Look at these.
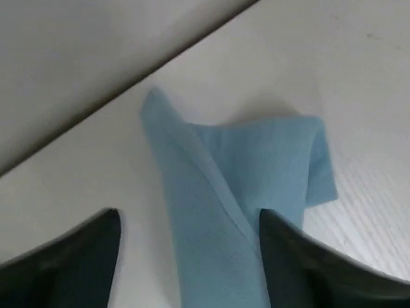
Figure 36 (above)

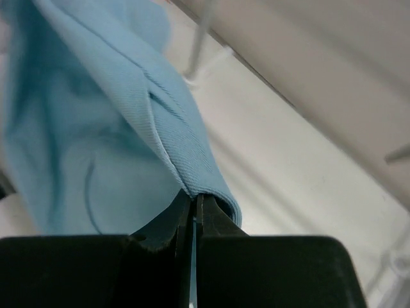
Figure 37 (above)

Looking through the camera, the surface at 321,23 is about 593 millimeters away.
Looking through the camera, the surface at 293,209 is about 625 millimeters away.
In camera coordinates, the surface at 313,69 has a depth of 676 millimeters.
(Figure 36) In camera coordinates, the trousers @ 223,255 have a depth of 253 millimeters.
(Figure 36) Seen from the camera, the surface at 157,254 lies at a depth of 262 millimeters.
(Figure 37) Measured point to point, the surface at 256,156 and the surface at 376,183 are 361 millimeters apart.
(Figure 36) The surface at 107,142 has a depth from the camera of 265 millimeters.
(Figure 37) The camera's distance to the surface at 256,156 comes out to 673 millimeters.
